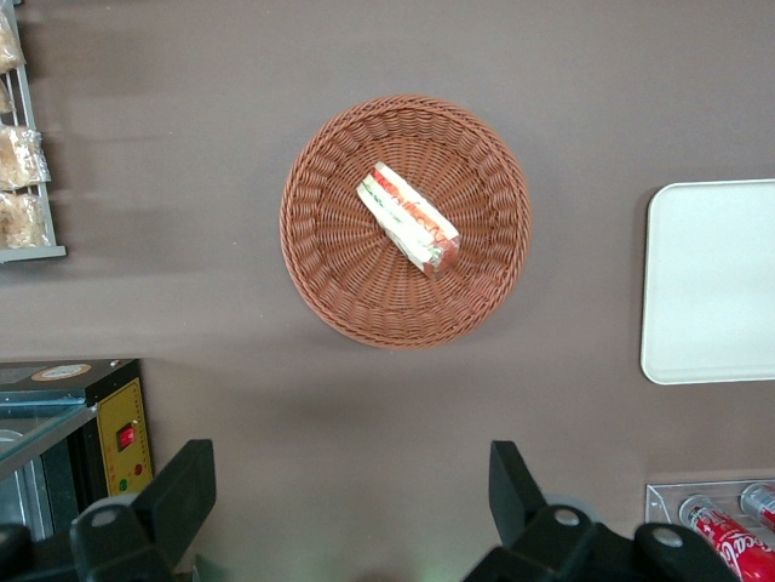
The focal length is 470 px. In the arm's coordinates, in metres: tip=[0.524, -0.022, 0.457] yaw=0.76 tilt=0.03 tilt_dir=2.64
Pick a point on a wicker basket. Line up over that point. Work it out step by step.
Wicker basket: pixel (351, 273)
Where the gripper would land: (382, 290)
Gap right in the image ≈ -0.038 m
Gap up in the image ≈ 0.022 m
Image right, in the arm's axes = (cos(yaw), sin(yaw)) = (cos(0.76), sin(0.76)) = (0.725, 0.689)
Image up, in the arm's axes = (-sin(yaw), cos(yaw)) = (-0.689, 0.725)
Move = gap right × image right + gap up × image up = -0.038 × (0.725, 0.689) + 0.022 × (-0.689, 0.725) = (-0.043, -0.010) m
Goal = tip + move = (0.524, -0.022) + (-0.043, -0.010) = (0.481, -0.032) m
Distance to move = √((-0.043)² + (-0.010)²) = 0.044 m
Lined up to begin with (within 0.02 m)? 0.044 ≥ 0.02, so no
